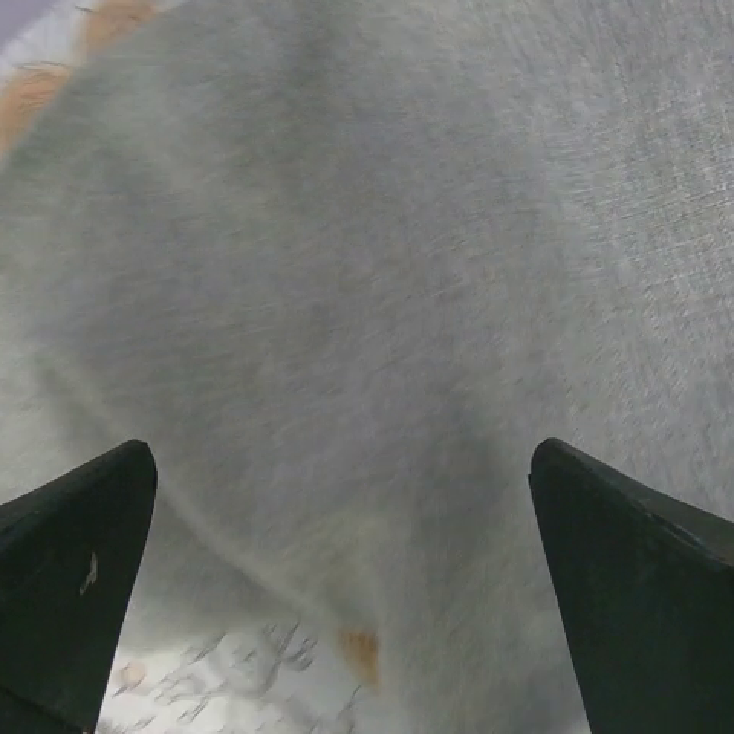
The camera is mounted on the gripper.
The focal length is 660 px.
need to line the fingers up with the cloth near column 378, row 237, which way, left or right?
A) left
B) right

B

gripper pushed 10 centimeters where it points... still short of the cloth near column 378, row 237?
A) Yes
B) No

B

